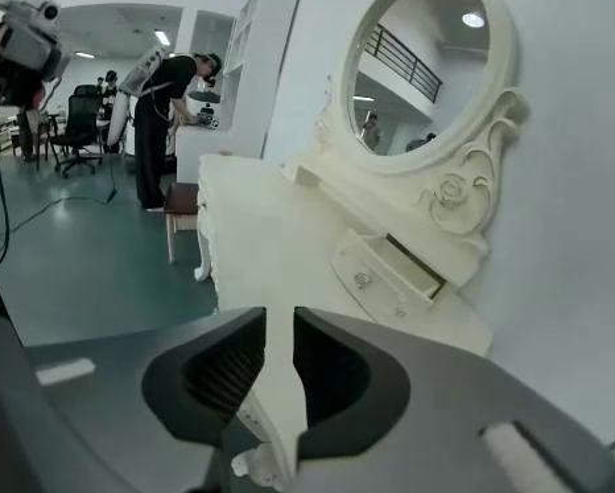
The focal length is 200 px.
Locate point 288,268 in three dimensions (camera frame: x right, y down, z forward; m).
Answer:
(-0.033, 0.039, 0.347)

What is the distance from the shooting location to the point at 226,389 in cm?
7.8

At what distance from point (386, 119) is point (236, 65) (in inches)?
49.77

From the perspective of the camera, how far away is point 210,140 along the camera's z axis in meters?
1.11

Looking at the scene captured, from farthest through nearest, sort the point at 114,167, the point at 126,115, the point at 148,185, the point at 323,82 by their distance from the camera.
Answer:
the point at 114,167 → the point at 148,185 → the point at 126,115 → the point at 323,82

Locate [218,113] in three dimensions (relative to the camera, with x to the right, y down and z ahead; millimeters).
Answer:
(-1081, -1636, 1958)

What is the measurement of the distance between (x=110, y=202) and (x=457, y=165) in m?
2.31

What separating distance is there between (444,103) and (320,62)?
639 mm

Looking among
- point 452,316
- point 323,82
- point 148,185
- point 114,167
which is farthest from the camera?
point 114,167

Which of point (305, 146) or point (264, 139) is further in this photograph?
point (264, 139)

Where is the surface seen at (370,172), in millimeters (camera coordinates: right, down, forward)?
(186, -210, 545)

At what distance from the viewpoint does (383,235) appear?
414 mm

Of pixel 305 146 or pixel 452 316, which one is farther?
pixel 305 146

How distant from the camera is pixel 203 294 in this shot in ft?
3.50

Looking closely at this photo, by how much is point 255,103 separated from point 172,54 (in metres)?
0.80

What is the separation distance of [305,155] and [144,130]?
1283 mm

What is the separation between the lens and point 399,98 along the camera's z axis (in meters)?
0.46

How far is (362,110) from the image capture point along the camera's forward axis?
586 mm

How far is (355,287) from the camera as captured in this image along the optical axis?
0.32m

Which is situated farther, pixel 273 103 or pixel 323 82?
pixel 273 103

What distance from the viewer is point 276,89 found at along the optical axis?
3.548ft

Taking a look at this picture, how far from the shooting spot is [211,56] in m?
1.04

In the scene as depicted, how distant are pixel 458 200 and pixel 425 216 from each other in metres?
0.08
